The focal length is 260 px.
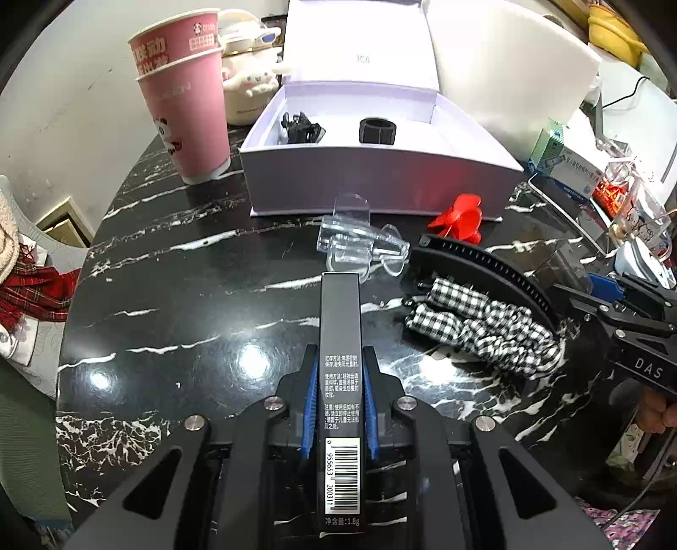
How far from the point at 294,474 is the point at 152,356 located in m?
0.11

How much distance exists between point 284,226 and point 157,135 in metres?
0.42

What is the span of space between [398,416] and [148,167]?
40.2 cm

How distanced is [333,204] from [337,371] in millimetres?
133

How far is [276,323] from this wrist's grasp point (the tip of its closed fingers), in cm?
4.0

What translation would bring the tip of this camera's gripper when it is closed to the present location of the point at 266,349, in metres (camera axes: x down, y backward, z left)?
(0.000, -0.007, 0.039)

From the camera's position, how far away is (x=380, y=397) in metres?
0.08

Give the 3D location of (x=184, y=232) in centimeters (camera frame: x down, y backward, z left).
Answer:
(-4.5, -18.8, 12.9)

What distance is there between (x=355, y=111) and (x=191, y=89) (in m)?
0.24

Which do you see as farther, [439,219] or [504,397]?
[439,219]

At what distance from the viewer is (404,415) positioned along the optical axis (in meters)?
0.07

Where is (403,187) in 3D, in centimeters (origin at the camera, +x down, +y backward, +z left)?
(-7.3, -17.9, -4.9)

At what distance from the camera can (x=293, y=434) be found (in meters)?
0.07

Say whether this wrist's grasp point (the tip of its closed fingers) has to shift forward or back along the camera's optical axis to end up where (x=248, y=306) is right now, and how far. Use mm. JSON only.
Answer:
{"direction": "forward", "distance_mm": 21}

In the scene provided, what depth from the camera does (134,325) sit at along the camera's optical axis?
0.460ft

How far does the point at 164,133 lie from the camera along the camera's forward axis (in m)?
0.17

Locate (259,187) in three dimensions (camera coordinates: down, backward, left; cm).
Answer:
(-7.3, -17.5, 5.7)

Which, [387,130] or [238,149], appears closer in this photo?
[387,130]

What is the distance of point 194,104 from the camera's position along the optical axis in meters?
0.15

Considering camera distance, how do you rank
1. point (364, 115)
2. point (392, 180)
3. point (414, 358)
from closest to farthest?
point (414, 358) → point (392, 180) → point (364, 115)

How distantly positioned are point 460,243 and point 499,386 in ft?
0.29

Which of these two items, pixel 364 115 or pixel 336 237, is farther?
pixel 364 115

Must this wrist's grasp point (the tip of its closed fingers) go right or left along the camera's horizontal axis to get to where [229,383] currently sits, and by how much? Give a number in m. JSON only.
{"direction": "left", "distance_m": 0.058}

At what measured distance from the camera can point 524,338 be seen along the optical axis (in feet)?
0.37

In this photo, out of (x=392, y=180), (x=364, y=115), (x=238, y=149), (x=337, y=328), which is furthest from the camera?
(x=364, y=115)

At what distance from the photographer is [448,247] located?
141 mm

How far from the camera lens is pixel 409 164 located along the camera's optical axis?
16.2 centimetres
